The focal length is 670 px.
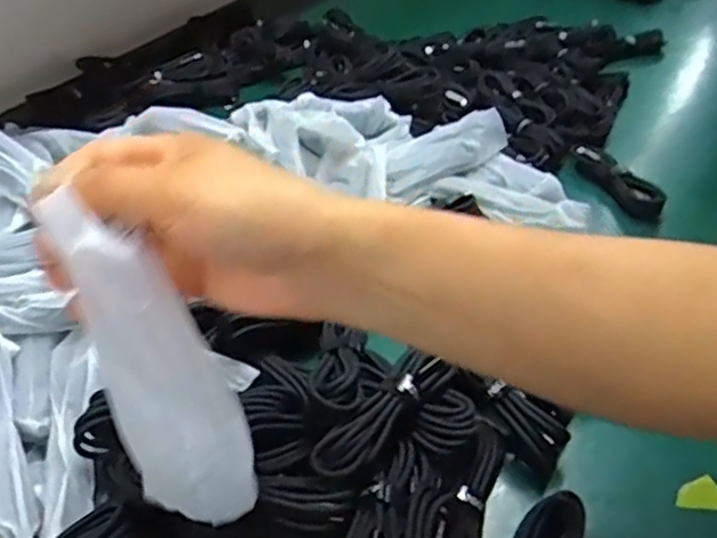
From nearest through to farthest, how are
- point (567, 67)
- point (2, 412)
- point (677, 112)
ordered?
1. point (2, 412)
2. point (567, 67)
3. point (677, 112)

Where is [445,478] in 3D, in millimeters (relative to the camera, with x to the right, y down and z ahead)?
(49, 119, 383)

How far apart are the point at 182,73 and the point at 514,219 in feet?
1.40

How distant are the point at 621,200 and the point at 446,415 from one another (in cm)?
33.0

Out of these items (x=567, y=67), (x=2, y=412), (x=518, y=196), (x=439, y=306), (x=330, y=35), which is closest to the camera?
(x=439, y=306)

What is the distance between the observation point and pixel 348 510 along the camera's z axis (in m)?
0.34

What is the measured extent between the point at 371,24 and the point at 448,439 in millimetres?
909

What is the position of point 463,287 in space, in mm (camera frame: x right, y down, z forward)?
(41, 7, 266)

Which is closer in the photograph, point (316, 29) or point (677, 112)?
point (316, 29)

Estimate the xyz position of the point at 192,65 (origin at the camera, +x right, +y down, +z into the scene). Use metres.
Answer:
(-0.189, -0.231, 0.765)

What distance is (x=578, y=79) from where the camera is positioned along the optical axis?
71.8cm

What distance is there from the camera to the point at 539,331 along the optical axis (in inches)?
10.73

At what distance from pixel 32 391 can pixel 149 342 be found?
0.16m

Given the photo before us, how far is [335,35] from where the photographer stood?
32.85 inches

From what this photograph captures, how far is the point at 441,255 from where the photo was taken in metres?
0.26

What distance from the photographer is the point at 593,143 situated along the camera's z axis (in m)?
0.66

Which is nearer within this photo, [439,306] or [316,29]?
[439,306]

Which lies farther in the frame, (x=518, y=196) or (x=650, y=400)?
(x=518, y=196)

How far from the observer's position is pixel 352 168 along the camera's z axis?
0.57 meters

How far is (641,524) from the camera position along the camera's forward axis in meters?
0.38

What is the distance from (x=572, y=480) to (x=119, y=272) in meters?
0.29

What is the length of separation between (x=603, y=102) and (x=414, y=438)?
476 millimetres

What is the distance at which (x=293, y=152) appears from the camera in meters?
0.57
